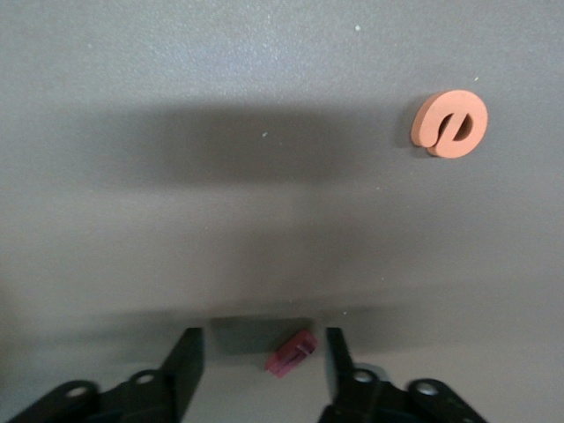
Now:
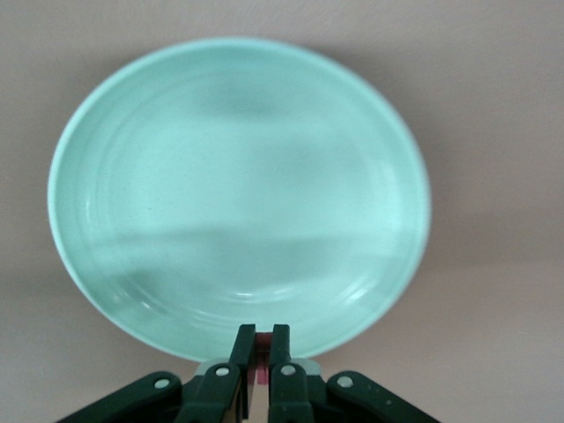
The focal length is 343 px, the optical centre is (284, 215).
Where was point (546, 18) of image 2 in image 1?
[22, 103]
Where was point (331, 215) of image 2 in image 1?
out of view
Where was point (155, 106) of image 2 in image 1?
out of view
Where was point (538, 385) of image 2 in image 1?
out of view
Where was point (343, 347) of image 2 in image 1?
out of view
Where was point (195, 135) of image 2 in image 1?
out of view
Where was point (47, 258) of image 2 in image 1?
out of view
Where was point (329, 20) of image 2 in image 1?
out of view
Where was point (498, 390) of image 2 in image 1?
out of view
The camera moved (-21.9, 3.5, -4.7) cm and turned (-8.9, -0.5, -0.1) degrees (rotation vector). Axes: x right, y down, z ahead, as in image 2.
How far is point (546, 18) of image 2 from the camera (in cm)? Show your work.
Same point in image 1: (22, 103)
Lens distortion: small
With the camera's turn undone = (22, 103) rotated by (8.9, 0.5, 0.1) degrees = (10, 41)
Disparity in x = 10 - 546 = -536 px
Pixels from centre = 10 - 284 = -274 px
Depth = (focal length · move right - pixels from centre · move ahead) / disparity = (343 · (-21.9) - (-274) · (-4.7)) / (-536) = (-7511.7 - 1287.8) / (-536) = -8799.5 / (-536) = 16.4 cm
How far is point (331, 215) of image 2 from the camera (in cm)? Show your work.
Same point in image 1: out of view, so can't triangulate
Estimated depth ≈ 20.1 cm
